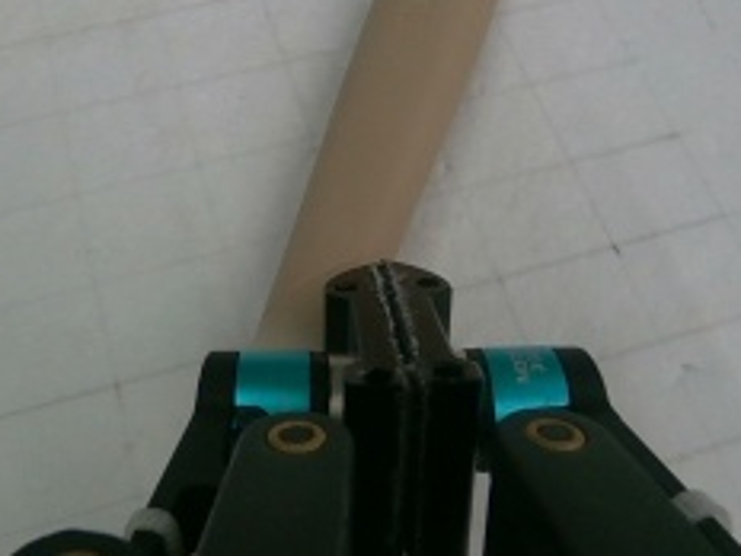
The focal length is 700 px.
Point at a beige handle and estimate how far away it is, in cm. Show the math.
Position in the image: (426, 30)
Edges: (334, 113), (436, 151)
Size in pixels = √((436 − 334)² + (151 − 113)²) = 109 px
Actual size ≈ 1.9 cm
Distance from the camera = focal length × actual size / size in pixels = 700 × 1.9 / 109 = 12.2 cm
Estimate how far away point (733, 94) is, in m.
0.14
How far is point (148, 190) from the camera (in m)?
0.13
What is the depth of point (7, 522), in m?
0.11
